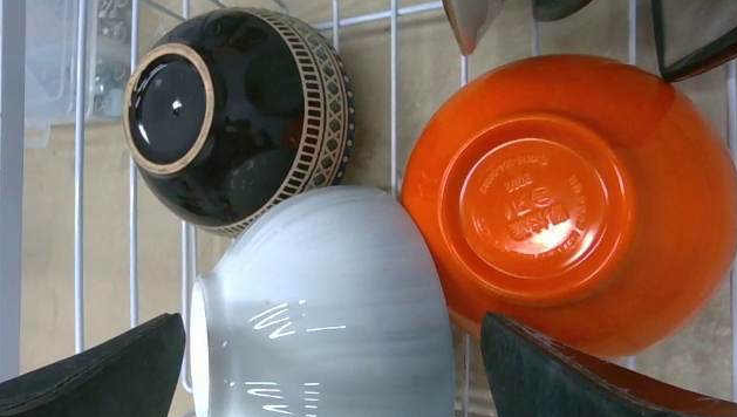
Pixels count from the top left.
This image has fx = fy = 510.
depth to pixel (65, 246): 37.3 centimetres
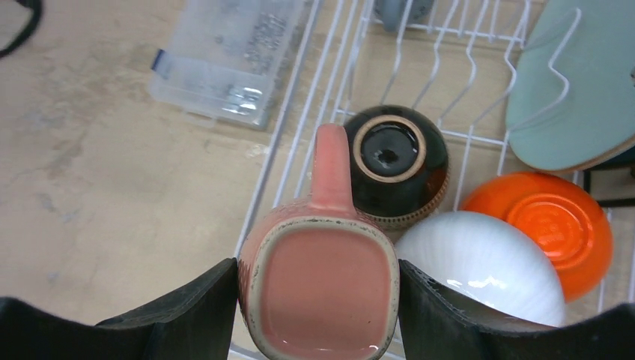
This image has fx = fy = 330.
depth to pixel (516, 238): 20.2 centimetres
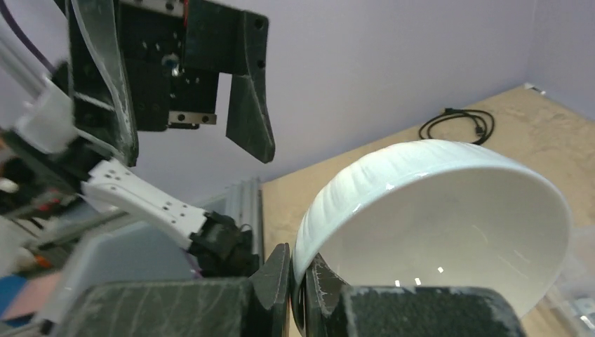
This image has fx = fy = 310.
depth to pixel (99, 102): 18.4 centimetres
